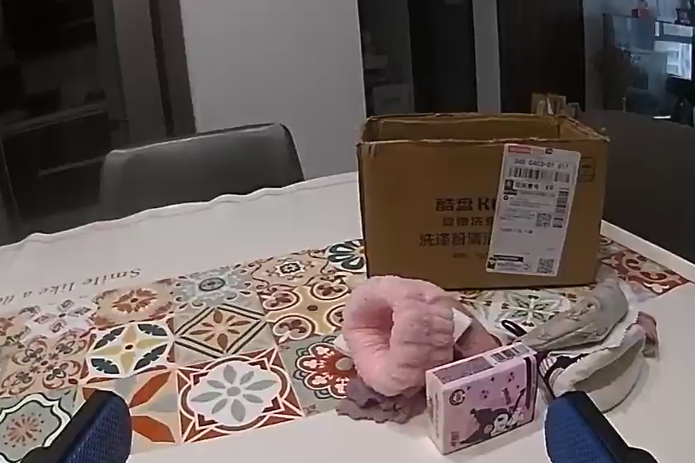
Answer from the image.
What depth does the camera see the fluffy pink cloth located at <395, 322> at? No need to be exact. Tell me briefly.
Depth: 309 mm.
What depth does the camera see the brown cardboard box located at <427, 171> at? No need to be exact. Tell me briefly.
Depth: 434 mm.
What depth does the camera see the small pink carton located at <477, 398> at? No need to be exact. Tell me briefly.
Depth: 286 mm.
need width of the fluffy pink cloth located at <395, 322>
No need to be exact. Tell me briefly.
78 mm wide.
